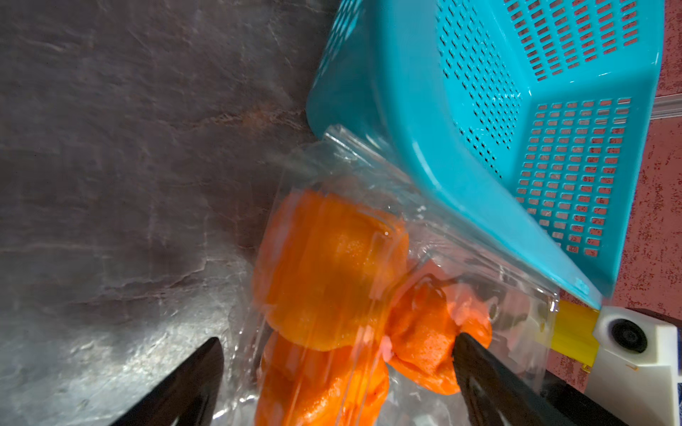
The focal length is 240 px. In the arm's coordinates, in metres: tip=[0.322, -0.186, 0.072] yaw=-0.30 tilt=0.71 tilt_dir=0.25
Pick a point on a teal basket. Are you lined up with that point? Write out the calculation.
Teal basket: at (501, 93)
Where the gripper would land if lowered vertically: (279, 290)
Error right in the picture ≈ 0.263 m
Error up in the picture ≈ 0.151 m
Picture right, in the arm's axes = (cos(yaw), sin(yaw)) = (cos(-0.30), sin(-0.30)) = (0.955, -0.296)
Picture up, in the arm's axes = (-sin(yaw), cos(yaw)) = (0.296, 0.955)
Move = error right × picture right + error up × picture up = 0.263 × (0.955, -0.296) + 0.151 × (0.296, 0.955) = (0.296, 0.066) m
Target = tip + move = (0.322, -0.186) + (0.296, 0.066) = (0.618, -0.120) m
Length of the move = √(0.296² + 0.066²) = 0.303 m
Lined up (within 0.02 m)? 0.303 ≥ 0.02, so no
